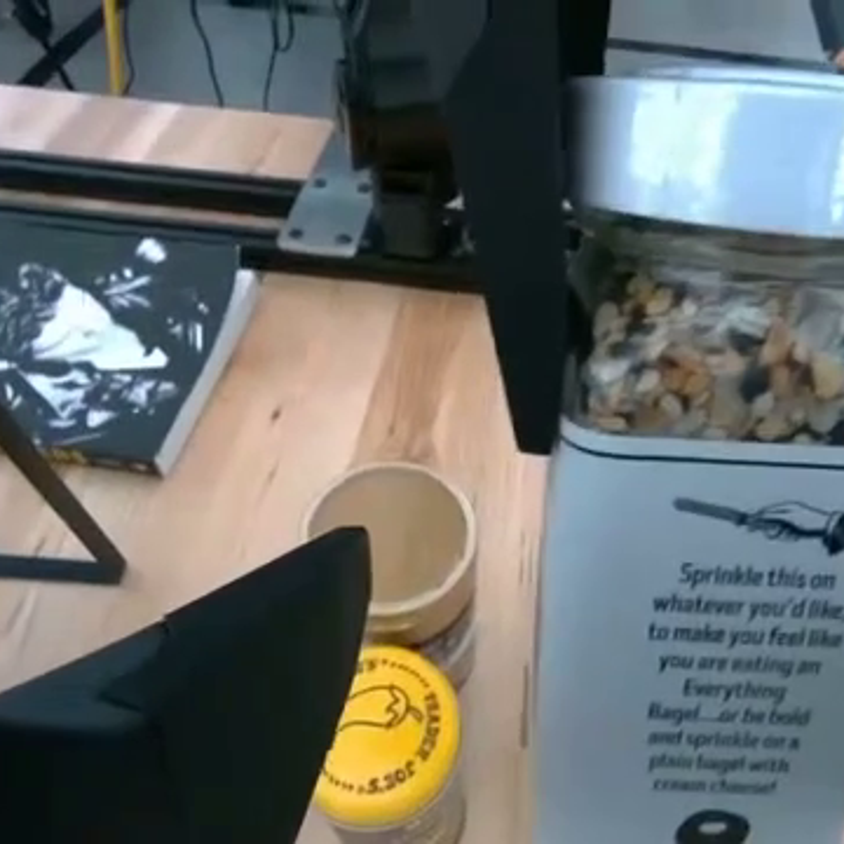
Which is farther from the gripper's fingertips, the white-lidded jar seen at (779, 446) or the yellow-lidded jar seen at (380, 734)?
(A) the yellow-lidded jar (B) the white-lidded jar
(A)
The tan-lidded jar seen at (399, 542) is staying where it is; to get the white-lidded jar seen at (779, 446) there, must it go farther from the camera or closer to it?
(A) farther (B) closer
(A)
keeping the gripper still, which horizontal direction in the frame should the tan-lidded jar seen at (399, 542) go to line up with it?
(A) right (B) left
(A)
